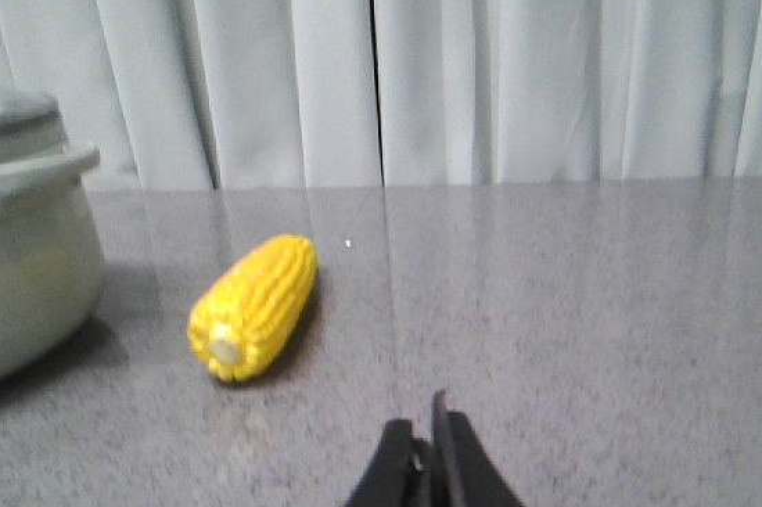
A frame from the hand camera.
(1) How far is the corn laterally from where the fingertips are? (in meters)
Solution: left 0.097m
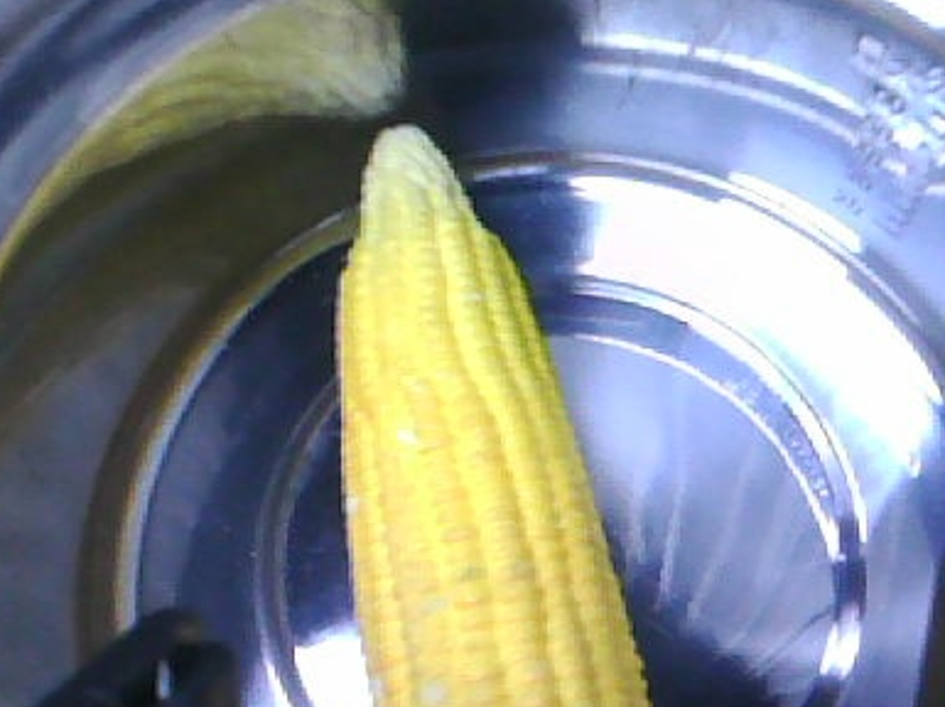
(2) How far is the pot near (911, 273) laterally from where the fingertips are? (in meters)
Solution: right 0.074m
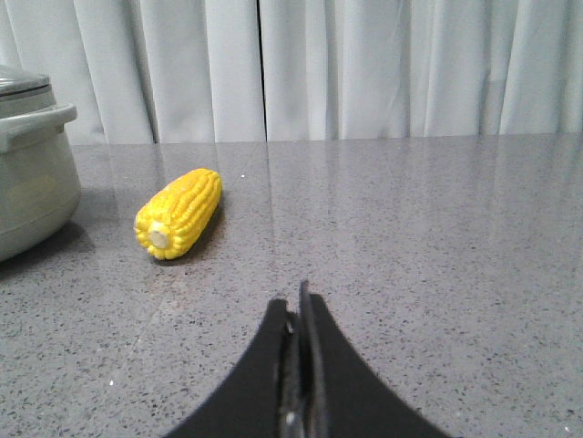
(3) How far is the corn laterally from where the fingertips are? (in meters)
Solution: left 0.099m
